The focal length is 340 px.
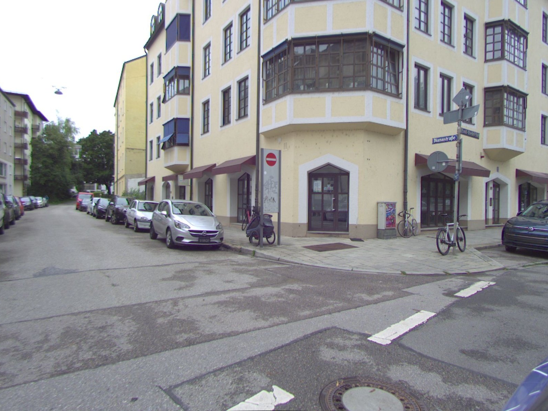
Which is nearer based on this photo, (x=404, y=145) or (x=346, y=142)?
(x=346, y=142)

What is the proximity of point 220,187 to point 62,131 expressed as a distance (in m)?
71.7

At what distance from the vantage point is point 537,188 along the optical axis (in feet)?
74.3

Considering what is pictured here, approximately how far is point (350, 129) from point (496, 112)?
1015 centimetres

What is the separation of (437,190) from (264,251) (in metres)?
10.0

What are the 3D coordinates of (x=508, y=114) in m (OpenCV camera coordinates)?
(12.08, -4.50, 17.63)

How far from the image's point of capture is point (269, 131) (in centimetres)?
1367

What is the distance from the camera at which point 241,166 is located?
16.0 metres

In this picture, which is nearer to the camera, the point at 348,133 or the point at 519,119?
the point at 348,133

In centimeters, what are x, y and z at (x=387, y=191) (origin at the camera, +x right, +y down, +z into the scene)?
(431, -52, 1296)

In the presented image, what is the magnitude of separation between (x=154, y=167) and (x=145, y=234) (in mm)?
16030

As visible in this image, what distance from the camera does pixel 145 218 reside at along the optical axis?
48.5ft

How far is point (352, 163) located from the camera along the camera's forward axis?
12295 millimetres

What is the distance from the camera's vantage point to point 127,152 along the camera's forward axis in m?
39.5

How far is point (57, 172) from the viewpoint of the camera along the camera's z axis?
203 feet

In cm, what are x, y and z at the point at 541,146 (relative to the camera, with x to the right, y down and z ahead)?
(1680, -360, 2151)

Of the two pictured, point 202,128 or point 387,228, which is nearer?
point 387,228

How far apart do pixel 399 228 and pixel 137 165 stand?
34604 millimetres

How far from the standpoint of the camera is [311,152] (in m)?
12.6

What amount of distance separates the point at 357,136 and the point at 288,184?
304 centimetres

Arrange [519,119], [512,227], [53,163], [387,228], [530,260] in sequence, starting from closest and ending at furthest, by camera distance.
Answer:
[530,260] → [512,227] → [387,228] → [519,119] → [53,163]

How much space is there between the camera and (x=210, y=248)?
35.2 ft

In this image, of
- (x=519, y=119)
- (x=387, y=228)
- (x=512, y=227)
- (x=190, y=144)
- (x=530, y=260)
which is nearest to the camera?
(x=530, y=260)
